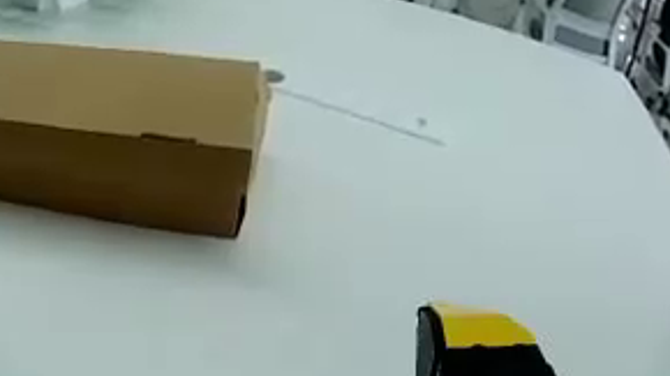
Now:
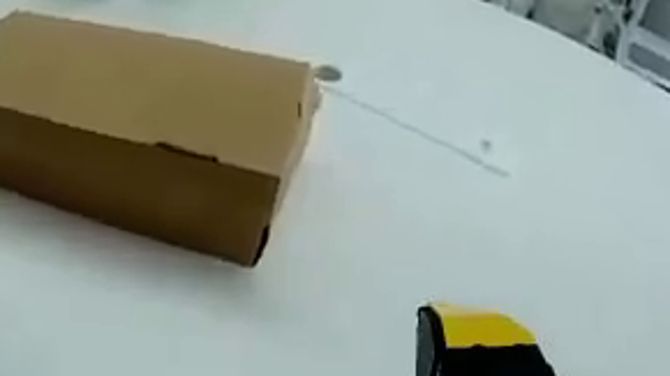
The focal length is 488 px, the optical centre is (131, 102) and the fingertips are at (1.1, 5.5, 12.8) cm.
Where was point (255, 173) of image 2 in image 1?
[232, 149]
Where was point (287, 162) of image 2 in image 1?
[254, 141]
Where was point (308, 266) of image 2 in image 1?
[280, 235]
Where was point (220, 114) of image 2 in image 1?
[189, 107]
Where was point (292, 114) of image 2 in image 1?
[252, 101]
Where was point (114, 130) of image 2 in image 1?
[101, 127]
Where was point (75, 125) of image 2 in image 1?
[64, 127]
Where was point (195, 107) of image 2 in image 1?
[166, 104]
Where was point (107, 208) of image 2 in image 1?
[93, 204]
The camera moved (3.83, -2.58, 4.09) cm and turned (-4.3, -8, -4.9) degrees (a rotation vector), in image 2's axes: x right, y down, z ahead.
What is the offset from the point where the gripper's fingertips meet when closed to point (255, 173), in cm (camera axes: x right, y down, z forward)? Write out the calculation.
Same point in image 1: (232, 149)
Lens distortion: small
Without the rotation = (232, 149) rotated by (4.3, 8, 4.9) degrees = (302, 125)
Disparity in y = 125 − 173 = -48 px
Pixels from centre = 125 − 102 = 23 px
Depth = (focal length × move down − pixels from centre × move ahead) / disparity = (488 × (-2.58) − 23 × 4.09) / (-48) = (-1259.04 − 94.07) / (-48) = -1353.11 / (-48) = 28.2 cm
Right of the camera ≈ 7.4 cm
Down from the camera ≈ 4.2 cm
From the fingertips = (right, down, depth) − fingertips = (7.4, 4.2, 28.2) − (1.1, 5.5, 12.8) = (6.3, -1.3, 15.4) cm
Between the fingers? no
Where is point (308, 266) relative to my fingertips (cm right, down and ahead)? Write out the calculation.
Same point in image 1: (280, 235)
Lens distortion: too large to triangulate
Estimated depth ≈ 32.5 cm
Right of the camera ≈ 12.9 cm
Down from the camera ≈ 12.0 cm
From the fingertips = (right, down, depth) − fingertips = (12.9, 12.0, 32.5) − (1.1, 5.5, 12.8) = (11.8, 6.5, 19.7) cm
Between the fingers? no
